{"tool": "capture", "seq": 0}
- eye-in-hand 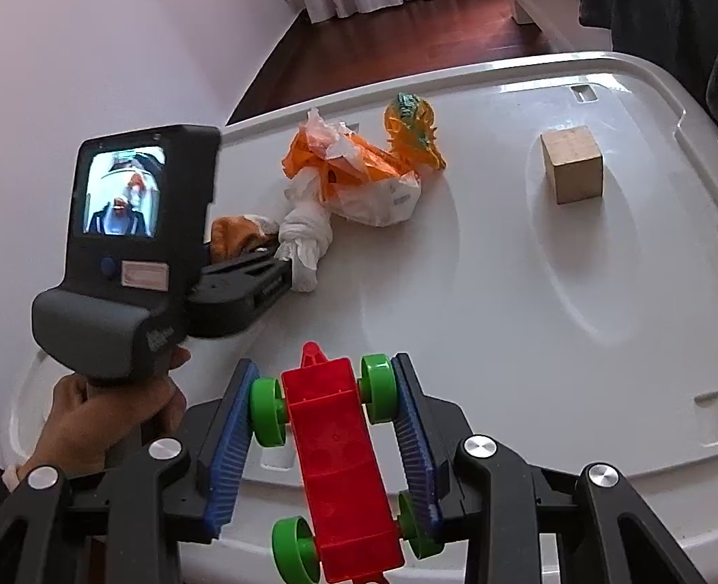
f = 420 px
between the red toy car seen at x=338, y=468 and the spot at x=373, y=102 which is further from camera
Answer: It would be the spot at x=373, y=102.
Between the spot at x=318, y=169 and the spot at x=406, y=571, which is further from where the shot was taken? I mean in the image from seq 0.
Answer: It would be the spot at x=318, y=169.
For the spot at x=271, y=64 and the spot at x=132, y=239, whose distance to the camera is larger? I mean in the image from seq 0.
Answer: It would be the spot at x=271, y=64.
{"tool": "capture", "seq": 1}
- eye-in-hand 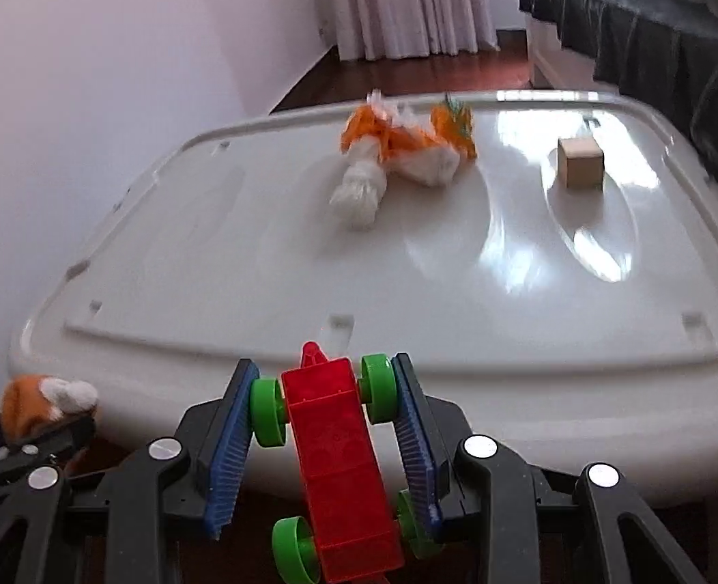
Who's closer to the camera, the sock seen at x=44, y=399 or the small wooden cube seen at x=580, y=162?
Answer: the sock
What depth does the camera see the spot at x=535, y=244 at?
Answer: Estimated at 27.4 cm.
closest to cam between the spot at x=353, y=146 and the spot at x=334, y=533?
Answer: Closer: the spot at x=334, y=533
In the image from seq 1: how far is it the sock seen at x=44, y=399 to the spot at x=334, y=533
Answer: About 15.7 cm.
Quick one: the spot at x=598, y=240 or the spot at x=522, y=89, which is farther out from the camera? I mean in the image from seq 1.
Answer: The spot at x=522, y=89, by depth.
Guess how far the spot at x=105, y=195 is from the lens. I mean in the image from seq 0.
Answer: Around 17.0 cm.
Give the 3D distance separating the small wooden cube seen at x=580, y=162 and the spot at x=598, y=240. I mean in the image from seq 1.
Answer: Approximately 7.4 cm.
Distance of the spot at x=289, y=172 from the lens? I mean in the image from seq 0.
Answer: The depth is 30.7 cm.
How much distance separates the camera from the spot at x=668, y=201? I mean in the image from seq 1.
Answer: About 27.5 cm.
